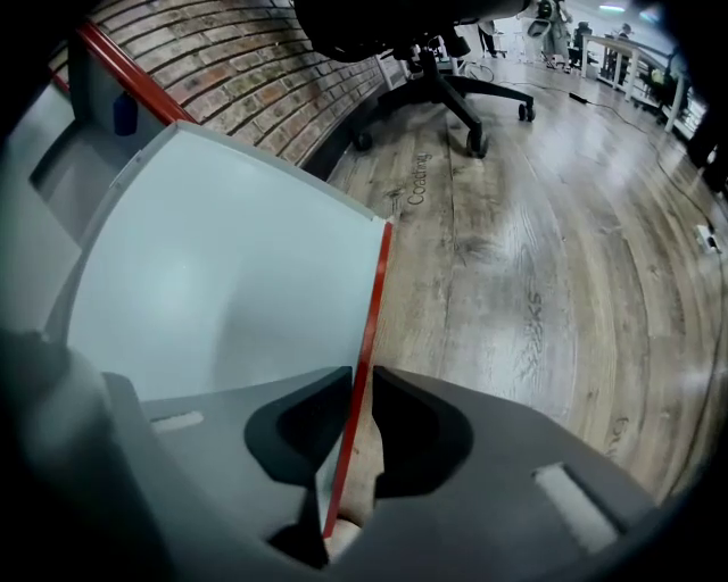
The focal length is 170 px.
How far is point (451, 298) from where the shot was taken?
234mm

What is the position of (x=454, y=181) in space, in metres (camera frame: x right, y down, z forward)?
(0.193, -0.225, 0.316)

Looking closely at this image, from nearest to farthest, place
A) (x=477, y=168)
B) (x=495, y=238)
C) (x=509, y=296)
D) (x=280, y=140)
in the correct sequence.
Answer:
(x=509, y=296)
(x=495, y=238)
(x=477, y=168)
(x=280, y=140)

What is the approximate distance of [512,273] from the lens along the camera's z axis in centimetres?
20.9

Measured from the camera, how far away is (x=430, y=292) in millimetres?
249

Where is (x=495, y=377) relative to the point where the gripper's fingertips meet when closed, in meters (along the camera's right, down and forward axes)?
(0.171, 0.065, 0.064)

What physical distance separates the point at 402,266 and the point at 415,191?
7.51 inches

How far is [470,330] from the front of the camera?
20.7cm

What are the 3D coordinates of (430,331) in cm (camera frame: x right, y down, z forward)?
(9.1, 6.6, 22.7)

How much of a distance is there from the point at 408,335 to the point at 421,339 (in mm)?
18

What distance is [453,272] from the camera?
247mm

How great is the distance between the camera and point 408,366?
21.9 cm

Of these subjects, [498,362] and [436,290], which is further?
[436,290]

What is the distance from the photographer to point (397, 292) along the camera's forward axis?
0.27 m

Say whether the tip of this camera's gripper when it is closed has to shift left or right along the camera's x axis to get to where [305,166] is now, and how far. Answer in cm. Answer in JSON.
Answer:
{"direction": "left", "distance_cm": 17.1}

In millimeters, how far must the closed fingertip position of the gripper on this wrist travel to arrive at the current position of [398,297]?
172

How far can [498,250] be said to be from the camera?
229 mm

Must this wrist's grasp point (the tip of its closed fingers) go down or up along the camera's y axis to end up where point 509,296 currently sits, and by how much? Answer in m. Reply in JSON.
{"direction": "up", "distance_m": 0.037}

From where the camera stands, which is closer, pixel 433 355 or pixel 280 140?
pixel 433 355

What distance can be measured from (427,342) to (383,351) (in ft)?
0.21

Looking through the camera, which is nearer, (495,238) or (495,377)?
(495,377)

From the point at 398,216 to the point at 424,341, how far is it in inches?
9.59

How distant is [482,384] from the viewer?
0.17 meters

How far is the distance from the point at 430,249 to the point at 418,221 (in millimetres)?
71

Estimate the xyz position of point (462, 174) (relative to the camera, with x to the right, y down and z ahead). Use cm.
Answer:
(21.7, -24.7, 31.5)

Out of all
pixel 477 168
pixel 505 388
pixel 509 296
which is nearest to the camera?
pixel 505 388

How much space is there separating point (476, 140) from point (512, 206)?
0.19 m
